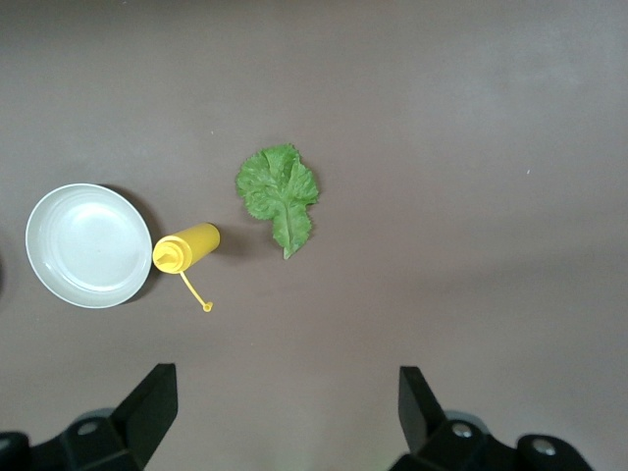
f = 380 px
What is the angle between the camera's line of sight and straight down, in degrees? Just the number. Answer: 11
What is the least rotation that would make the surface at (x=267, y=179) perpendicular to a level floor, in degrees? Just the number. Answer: 85
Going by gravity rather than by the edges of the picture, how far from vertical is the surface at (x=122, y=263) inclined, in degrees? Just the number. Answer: 89
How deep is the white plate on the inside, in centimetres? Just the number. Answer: 1.3
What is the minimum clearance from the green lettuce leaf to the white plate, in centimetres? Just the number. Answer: 16.0
